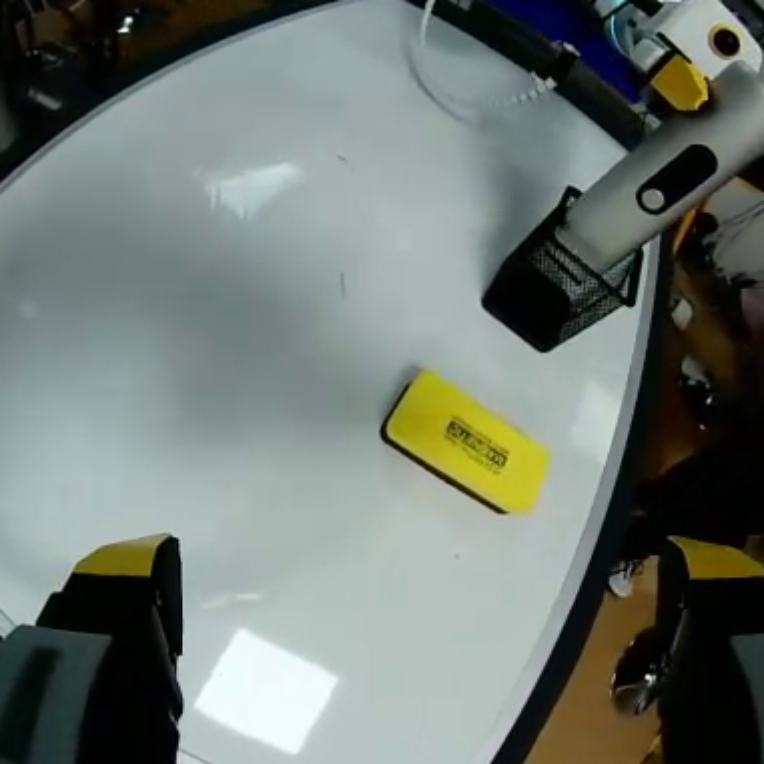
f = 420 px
**Would you mind estimating how wide the yellow eraser near (x=438, y=424) is? Tell me briefly.**
roughly 53 mm

**Please tell me the depth of the yellow eraser near (x=438, y=424) as seen from the camera. Tell me briefly.**
About 263 mm.

